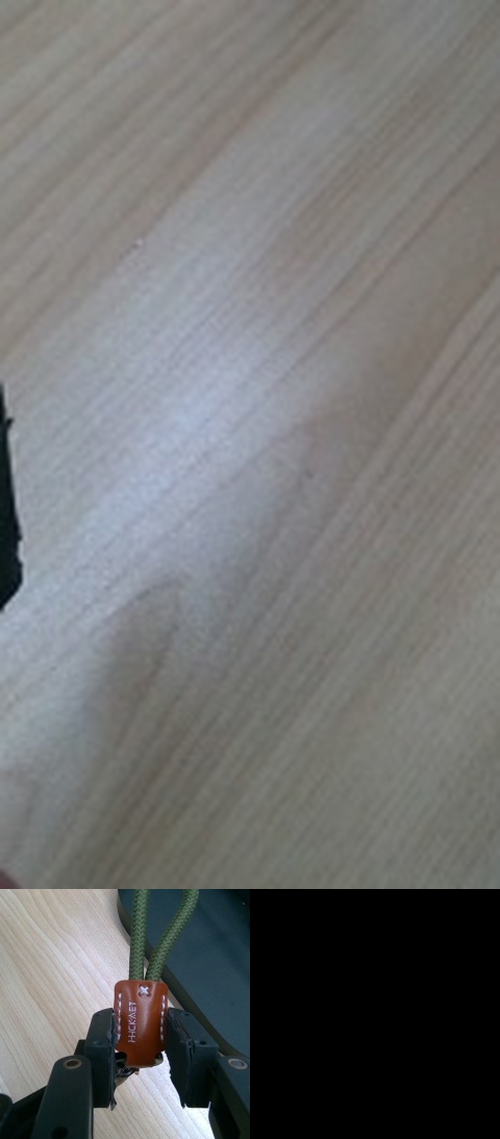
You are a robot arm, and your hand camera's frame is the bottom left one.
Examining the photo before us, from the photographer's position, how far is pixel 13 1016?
0.759 ft

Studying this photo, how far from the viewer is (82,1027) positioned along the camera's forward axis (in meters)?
0.23

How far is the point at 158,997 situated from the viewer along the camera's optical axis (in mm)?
98

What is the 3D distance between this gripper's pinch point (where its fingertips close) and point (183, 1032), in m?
0.03

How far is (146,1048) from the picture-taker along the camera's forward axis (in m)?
0.10

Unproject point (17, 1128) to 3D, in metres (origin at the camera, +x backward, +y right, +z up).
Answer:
(-0.061, -0.029, -0.031)

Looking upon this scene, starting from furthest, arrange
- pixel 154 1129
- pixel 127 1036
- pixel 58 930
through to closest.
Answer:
pixel 58 930, pixel 154 1129, pixel 127 1036

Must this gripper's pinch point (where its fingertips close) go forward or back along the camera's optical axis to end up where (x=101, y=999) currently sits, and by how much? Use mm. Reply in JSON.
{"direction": "forward", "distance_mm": 131}

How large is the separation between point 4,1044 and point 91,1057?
0.18 meters

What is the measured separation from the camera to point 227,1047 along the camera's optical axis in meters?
0.22

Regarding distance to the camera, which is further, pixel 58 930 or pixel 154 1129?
pixel 58 930

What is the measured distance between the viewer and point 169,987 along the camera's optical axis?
0.25 m

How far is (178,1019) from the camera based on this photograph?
94 mm

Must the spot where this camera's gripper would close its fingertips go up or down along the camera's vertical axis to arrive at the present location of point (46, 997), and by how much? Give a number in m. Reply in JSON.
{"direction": "up", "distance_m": 0.026}

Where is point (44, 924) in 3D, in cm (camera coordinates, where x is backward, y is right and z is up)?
(-26.2, -9.4, 10.4)

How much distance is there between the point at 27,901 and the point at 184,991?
21.5 centimetres

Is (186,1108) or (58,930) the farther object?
(58,930)

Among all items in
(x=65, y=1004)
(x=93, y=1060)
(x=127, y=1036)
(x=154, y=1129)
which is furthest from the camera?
(x=65, y=1004)

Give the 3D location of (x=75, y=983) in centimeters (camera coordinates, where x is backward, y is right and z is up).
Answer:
(-24.6, -5.4, 3.3)

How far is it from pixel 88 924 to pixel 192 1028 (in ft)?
0.73

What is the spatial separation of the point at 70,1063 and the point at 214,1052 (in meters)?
0.05

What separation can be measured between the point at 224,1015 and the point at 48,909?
23.8 centimetres

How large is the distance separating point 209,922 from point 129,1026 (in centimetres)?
23.9

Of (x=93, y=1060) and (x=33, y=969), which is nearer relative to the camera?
(x=93, y=1060)

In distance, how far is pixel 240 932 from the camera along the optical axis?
0.912ft

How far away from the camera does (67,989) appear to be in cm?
24.3

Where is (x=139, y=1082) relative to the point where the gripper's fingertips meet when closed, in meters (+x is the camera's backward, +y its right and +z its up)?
(-0.111, 0.007, -0.059)
